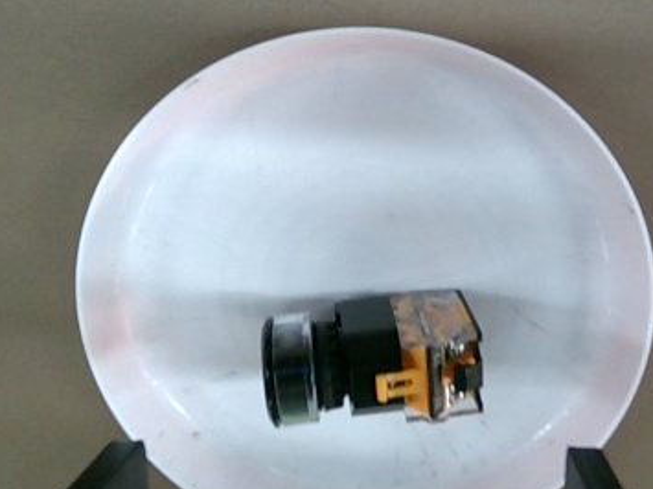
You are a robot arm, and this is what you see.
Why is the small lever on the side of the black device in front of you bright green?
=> The small lever on the device is actually yellow-orange, not green.
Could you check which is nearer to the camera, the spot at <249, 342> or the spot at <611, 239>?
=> The spot at <611, 239>
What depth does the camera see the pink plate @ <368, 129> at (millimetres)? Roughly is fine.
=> ~225 millimetres
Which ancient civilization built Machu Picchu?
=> The Inca
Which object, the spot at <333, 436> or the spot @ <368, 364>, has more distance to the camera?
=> The spot at <333, 436>
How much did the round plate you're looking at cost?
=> I can't tell from the image.
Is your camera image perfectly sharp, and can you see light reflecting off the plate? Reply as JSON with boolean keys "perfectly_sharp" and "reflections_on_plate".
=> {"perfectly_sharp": false, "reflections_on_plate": true}
